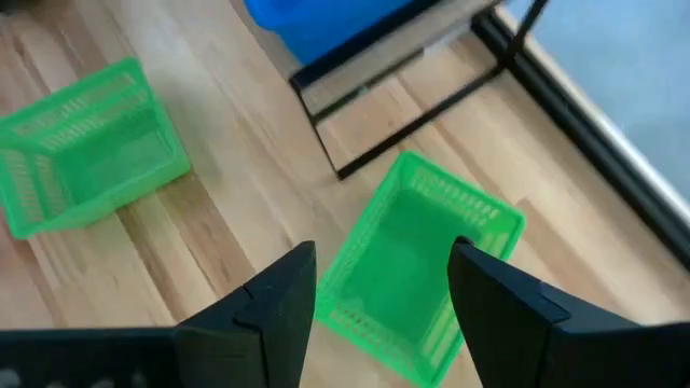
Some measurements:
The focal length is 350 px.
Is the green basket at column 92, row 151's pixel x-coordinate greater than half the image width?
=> No
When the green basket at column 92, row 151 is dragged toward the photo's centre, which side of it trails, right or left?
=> Left
